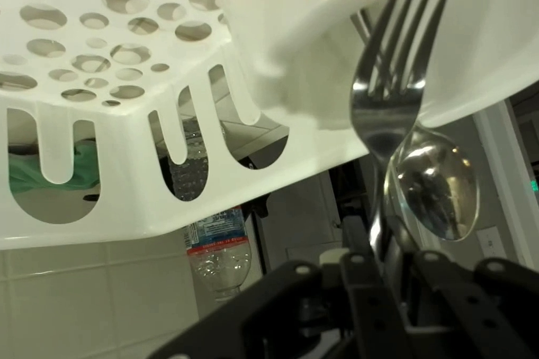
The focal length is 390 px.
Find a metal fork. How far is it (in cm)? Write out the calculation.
Location: (384, 103)
Opposite edges: (350, 115), (411, 129)
Size in pixels = √((411 − 350)² + (129 − 115)²) = 63 px
Real size ≈ 2.4 cm
Distance from the camera = focal length × real size ÷ size in pixels = 390 × 2.4 ÷ 63 = 14.9 cm
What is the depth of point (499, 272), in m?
0.12
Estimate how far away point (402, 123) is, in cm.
14.5
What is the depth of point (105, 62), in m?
0.26
